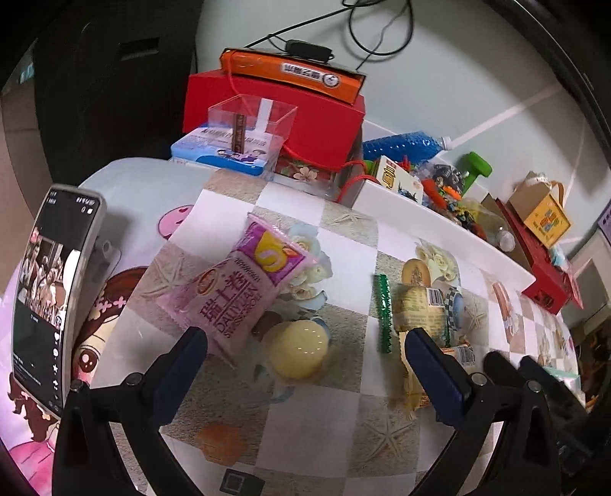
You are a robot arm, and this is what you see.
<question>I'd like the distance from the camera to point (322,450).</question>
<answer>11.7 centimetres.</answer>
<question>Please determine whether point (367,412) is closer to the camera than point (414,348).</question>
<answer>No.</answer>
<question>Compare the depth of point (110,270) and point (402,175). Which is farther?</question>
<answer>Point (402,175).</answer>
